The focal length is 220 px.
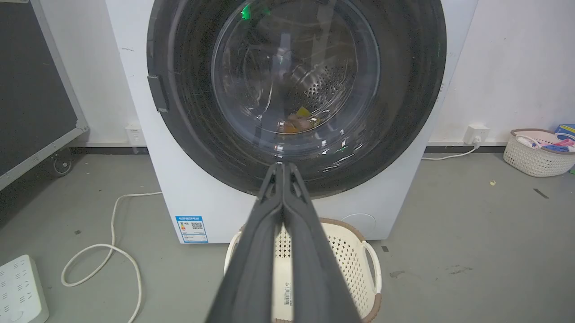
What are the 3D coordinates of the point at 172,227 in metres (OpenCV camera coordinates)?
(-0.372, 0.231, 0.707)

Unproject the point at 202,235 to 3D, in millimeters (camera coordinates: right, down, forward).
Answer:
(-234, 218, 603)

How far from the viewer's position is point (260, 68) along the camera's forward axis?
0.421 meters

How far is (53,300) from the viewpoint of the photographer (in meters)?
0.501

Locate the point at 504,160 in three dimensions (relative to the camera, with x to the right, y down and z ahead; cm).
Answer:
(112.5, 1.9, 108.6)

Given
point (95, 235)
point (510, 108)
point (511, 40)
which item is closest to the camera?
point (95, 235)

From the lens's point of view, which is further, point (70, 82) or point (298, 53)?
point (70, 82)

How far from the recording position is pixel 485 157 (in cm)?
111.2

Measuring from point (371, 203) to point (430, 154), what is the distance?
0.765 m

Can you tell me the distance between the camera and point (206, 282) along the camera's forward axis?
561 millimetres

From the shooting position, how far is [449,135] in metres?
1.085

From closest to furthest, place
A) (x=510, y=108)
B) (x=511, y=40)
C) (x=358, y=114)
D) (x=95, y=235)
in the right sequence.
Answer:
(x=358, y=114) → (x=95, y=235) → (x=511, y=40) → (x=510, y=108)

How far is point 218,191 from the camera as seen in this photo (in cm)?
52.6

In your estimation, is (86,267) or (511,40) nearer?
(86,267)

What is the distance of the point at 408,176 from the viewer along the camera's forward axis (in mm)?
524

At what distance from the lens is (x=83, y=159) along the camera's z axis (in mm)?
1036

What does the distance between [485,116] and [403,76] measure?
1039 millimetres

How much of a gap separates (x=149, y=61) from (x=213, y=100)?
0.390 feet

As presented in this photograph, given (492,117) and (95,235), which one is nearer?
(95,235)

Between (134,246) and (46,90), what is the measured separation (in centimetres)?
72.4

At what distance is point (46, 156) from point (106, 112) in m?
0.287

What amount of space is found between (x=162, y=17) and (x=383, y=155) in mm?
448

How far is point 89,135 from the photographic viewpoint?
1.024 metres
